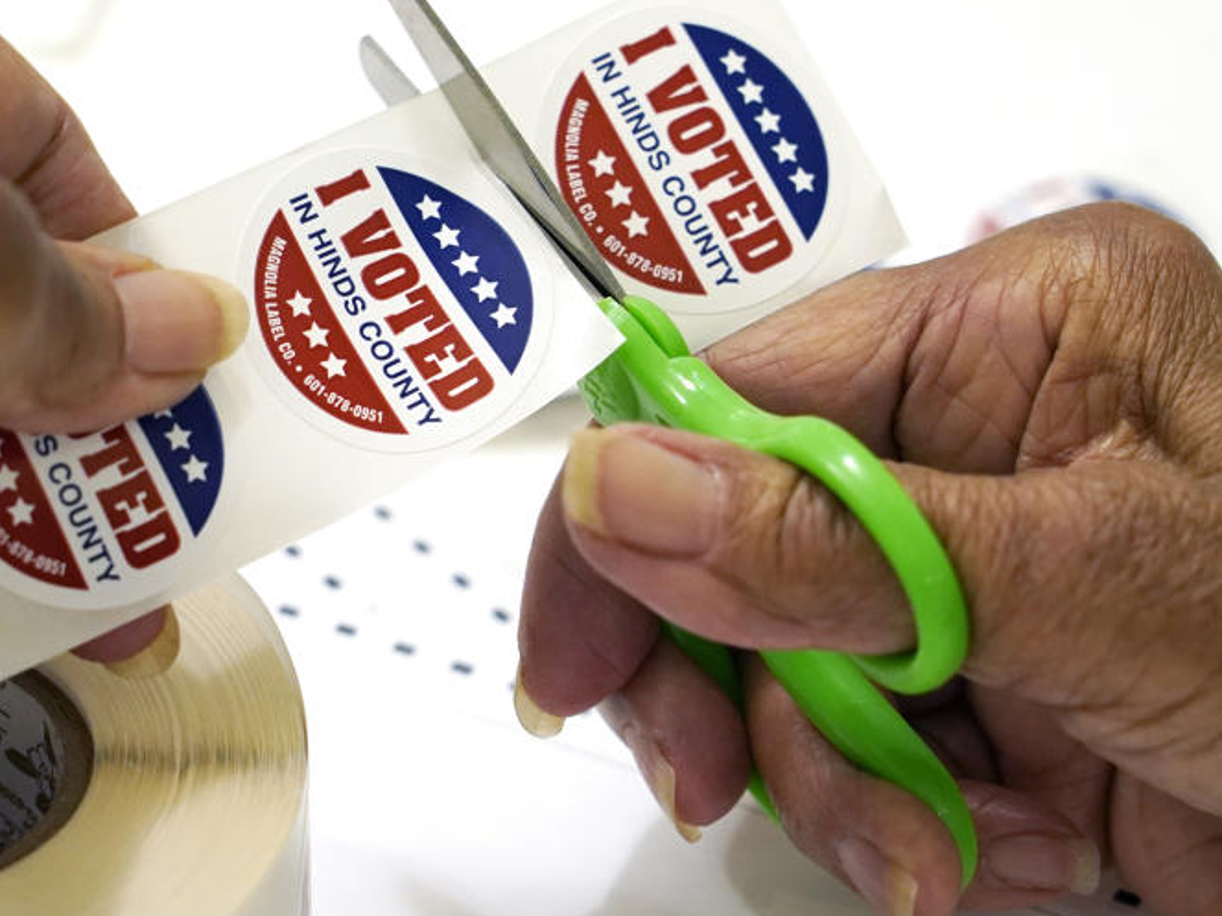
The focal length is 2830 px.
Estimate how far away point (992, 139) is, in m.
0.637
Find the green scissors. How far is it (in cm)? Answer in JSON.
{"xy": [738, 421], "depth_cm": 41.5}
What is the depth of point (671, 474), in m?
0.384
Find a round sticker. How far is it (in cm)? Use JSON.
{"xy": [389, 305], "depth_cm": 43.2}
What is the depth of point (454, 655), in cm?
52.8
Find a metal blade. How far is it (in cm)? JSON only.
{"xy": [496, 135], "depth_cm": 43.9}
